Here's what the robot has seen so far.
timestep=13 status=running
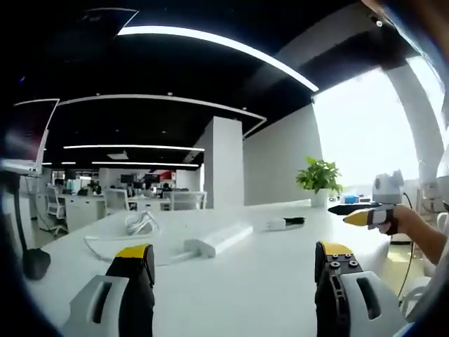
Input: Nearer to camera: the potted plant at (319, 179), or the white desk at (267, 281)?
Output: Going with the white desk.
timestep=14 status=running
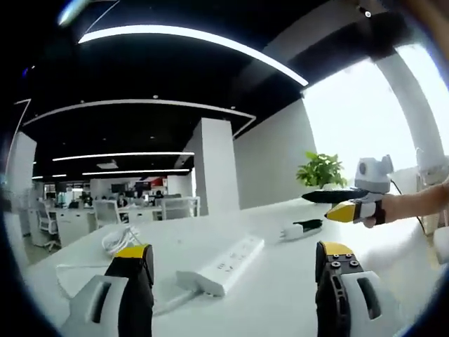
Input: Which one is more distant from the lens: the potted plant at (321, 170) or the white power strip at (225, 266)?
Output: That's the potted plant.
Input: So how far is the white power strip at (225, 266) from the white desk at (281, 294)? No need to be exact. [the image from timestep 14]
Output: Somewhere around 0.1 metres.
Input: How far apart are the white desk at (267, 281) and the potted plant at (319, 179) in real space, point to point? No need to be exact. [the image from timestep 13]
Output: About 0.9 metres, straight-line.
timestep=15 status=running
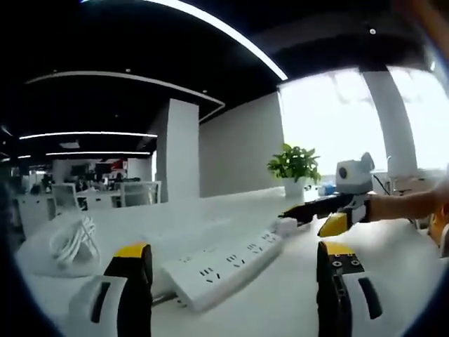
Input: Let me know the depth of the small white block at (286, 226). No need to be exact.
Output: Its depth is about 0.3 metres.
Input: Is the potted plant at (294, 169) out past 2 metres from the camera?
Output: nope
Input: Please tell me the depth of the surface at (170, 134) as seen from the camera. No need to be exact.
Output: 3.2 metres, roughly.
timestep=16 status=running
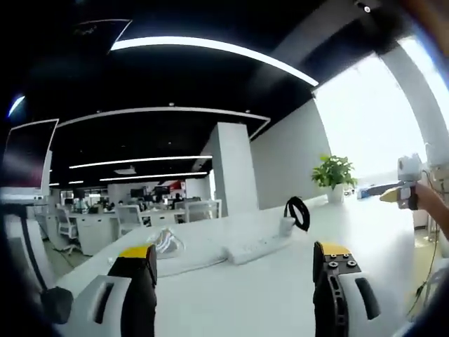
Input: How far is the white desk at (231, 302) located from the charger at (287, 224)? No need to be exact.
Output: It comes to 0.3 metres.
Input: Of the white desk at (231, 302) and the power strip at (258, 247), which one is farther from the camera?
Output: The power strip, by depth.
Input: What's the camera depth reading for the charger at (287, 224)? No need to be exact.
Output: 0.4 metres or so.
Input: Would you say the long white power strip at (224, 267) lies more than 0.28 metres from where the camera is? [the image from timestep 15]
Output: nope
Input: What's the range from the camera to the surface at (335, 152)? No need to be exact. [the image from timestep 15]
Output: It's roughly 1.8 metres from the lens.
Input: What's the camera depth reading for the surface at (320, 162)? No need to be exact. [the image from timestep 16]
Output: Approximately 2.4 metres.
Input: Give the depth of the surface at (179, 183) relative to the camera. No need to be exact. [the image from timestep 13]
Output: Roughly 5.4 metres.
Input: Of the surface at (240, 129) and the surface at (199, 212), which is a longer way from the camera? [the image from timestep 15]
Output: The more distant is the surface at (240, 129).
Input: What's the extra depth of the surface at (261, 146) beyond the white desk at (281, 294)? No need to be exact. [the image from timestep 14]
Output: Around 3.5 metres, I think.
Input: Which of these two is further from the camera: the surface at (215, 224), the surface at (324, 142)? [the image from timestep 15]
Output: The surface at (324, 142), by depth.
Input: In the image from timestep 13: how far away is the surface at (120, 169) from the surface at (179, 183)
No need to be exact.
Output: Best guess: 2.5 metres.
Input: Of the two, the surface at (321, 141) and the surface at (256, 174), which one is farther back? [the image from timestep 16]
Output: The surface at (256, 174) is further away.
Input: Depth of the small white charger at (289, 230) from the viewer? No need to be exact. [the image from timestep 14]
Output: About 0.4 metres.
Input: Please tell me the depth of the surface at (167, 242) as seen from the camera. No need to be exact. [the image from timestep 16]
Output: Depth: 0.4 metres.
